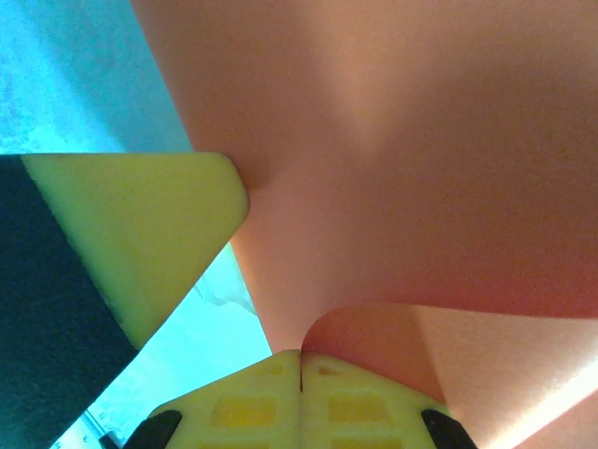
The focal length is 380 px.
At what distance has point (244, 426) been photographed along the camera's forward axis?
61 mm

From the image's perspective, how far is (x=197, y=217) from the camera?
75 mm

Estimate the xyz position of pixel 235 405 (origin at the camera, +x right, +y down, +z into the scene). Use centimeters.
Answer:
(-1.2, 3.4, 6.9)

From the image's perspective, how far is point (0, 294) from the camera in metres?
0.055

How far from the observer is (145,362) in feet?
0.729

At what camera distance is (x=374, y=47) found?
2.41 inches

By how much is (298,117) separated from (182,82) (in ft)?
0.134

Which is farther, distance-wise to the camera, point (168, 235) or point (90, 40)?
point (90, 40)

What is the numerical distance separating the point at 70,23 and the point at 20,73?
0.082 metres

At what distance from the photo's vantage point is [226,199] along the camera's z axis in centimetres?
8.2

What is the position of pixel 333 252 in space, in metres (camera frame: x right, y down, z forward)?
(0.008, 0.006, 0.083)

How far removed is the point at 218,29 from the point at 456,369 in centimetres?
8.6

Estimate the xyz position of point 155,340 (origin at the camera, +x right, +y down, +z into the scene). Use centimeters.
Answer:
(-7.5, 6.0, 19.4)

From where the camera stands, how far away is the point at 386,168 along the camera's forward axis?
0.068 metres

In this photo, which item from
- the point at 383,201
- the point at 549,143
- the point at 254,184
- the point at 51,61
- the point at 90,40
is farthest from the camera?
the point at 51,61

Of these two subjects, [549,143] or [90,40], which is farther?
[90,40]

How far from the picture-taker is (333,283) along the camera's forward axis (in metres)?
0.087

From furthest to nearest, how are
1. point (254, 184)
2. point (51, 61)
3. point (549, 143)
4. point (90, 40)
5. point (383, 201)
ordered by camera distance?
point (51, 61) → point (90, 40) → point (254, 184) → point (383, 201) → point (549, 143)

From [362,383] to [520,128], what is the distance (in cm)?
5.2

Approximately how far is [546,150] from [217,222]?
0.191 feet

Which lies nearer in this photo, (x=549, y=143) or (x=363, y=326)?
(x=549, y=143)

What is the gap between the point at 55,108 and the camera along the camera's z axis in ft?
0.562

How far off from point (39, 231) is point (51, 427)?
1.27 inches
